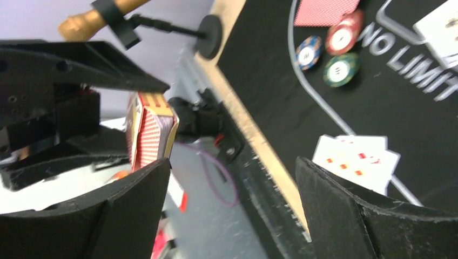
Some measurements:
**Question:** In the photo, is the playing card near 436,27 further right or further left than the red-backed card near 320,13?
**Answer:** Right

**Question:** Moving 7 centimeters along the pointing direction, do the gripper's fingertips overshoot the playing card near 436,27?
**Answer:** No

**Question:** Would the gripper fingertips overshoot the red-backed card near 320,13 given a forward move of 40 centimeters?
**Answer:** Yes

